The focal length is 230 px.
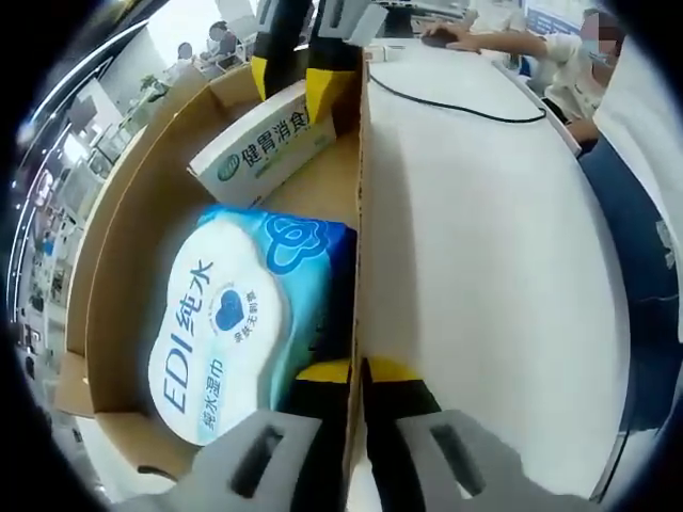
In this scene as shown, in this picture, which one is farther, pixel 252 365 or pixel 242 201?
pixel 242 201

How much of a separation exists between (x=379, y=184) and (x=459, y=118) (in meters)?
0.137

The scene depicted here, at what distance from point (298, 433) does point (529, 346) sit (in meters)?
0.145

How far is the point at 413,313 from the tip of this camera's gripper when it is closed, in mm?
43

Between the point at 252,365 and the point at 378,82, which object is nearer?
the point at 252,365

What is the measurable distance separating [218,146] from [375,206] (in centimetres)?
12.0

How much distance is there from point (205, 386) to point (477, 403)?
0.474 feet

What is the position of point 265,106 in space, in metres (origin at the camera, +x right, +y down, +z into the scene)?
(-0.065, -0.112, 0.126)

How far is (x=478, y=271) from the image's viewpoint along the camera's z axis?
0.434 feet

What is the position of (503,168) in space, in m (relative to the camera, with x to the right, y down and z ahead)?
(0.136, -0.085, 0.161)

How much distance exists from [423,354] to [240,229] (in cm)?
11.8

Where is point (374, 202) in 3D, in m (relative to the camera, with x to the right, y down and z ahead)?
(0.014, -0.043, 0.161)

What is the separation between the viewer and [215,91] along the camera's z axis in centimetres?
14.0

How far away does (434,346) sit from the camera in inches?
4.71

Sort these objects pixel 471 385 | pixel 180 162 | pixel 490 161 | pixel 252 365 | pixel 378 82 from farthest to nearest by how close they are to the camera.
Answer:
1. pixel 378 82
2. pixel 490 161
3. pixel 180 162
4. pixel 471 385
5. pixel 252 365

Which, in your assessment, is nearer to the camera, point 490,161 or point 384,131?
point 490,161

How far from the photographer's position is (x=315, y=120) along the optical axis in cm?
13.8

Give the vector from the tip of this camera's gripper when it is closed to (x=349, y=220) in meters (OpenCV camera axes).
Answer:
(-0.001, -0.078, 0.029)

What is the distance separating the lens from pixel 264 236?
0.320 ft

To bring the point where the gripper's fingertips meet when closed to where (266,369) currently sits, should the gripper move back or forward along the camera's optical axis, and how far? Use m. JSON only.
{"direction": "back", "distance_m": 0.056}

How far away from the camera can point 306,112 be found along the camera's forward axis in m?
0.140

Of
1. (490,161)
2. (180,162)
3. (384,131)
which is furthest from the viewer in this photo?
(384,131)

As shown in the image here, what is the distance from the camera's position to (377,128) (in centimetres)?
19.3

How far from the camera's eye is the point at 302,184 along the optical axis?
171mm

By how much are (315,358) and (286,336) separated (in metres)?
0.022

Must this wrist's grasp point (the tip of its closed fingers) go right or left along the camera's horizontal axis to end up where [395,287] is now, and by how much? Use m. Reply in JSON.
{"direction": "right", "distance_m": 0.028}

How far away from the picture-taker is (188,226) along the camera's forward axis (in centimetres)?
14.7
